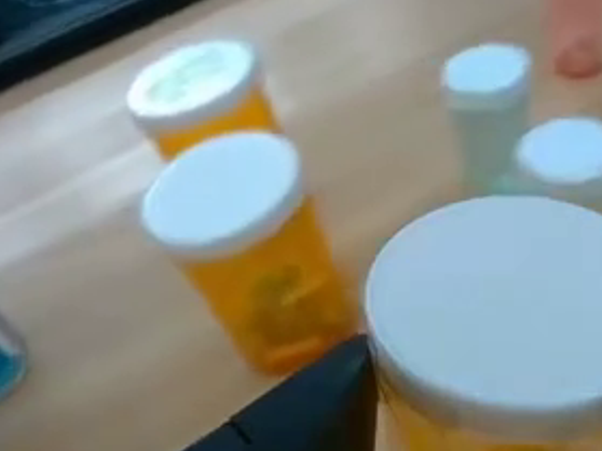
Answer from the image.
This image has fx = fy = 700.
Is it the point at (227, 348) or the point at (3, 130) that's farther from the camera?
1. the point at (3, 130) 2. the point at (227, 348)
1
Estimate the distance between the camera and the point at (376, 398).
1. 103 mm 2. 162 mm
1
If I drew a straight line from the point at (432, 335) to the point at (570, 387), how long would it be?
1. 43 mm 2. 20 mm
2
How far away from the viewer does the point at (11, 398) sit?
1. 1152 mm 2. 547 mm 3. 260 mm 4. 123 mm
3
The point at (460, 195) or the point at (570, 387): which one is farther away from the camera?
1. the point at (460, 195) 2. the point at (570, 387)
1
Find the depth of the point at (432, 335).
1. 33 mm 2. 156 mm 3. 93 mm 4. 56 mm
3
Can you measure the point at (11, 398) to the point at (3, 130)?
1. 464 mm 2. 287 mm 3. 750 mm
2
